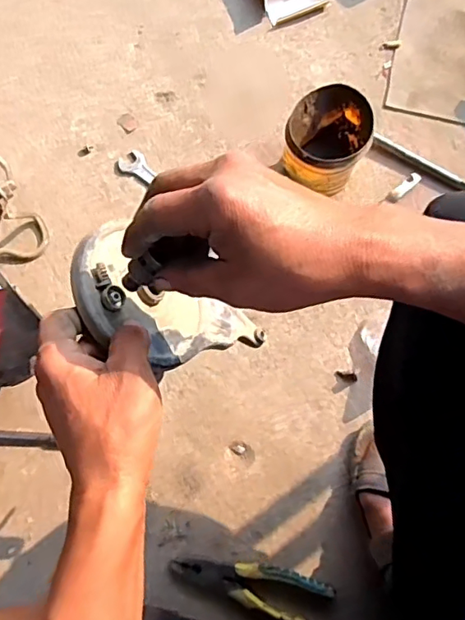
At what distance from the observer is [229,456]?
67.6cm

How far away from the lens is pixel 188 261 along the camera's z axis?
1.051ft

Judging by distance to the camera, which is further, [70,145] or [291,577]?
[70,145]

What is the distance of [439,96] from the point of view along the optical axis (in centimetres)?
79.3

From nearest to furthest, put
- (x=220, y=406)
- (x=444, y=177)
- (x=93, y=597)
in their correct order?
1. (x=93, y=597)
2. (x=220, y=406)
3. (x=444, y=177)

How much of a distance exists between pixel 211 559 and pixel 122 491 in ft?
1.262

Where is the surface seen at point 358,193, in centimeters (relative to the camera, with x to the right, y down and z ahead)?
(17.9, -16.7, 76.9)

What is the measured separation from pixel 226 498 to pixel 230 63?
0.634 metres

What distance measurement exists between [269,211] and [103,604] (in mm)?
222

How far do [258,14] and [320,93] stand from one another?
238 millimetres

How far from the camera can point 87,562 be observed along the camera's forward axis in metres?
0.283

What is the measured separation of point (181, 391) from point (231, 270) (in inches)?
16.89

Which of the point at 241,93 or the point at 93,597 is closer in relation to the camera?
the point at 93,597

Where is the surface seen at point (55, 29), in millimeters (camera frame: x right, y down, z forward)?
(-288, -457, 835)

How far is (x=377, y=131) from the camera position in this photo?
0.790m

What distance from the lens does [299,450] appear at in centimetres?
68.3

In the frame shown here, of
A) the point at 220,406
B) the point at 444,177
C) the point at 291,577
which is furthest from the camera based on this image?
the point at 444,177

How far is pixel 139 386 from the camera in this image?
1.037ft

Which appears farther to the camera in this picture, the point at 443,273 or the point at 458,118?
the point at 458,118

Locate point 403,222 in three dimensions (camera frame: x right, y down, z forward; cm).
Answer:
(9.3, -4.8, 29.6)

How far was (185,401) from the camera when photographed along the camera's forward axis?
0.693 meters

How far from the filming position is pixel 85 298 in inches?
13.98

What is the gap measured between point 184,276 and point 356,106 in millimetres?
513
